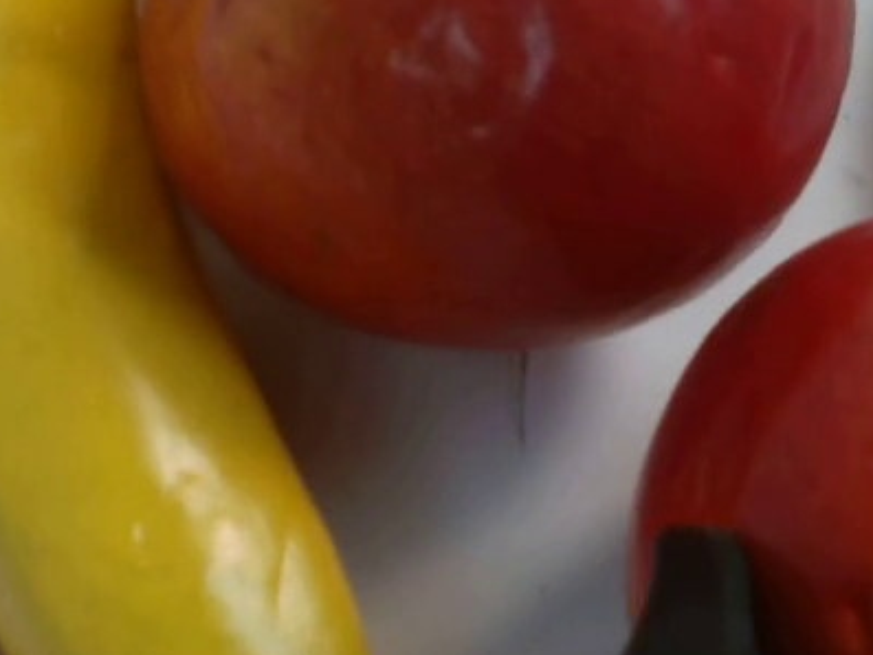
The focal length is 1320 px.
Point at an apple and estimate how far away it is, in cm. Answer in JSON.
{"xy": [493, 71], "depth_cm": 12.2}
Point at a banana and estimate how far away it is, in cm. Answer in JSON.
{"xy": [137, 533], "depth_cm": 13.6}
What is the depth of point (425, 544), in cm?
16.9
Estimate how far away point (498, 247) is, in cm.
13.3
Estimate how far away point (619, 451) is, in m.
0.176
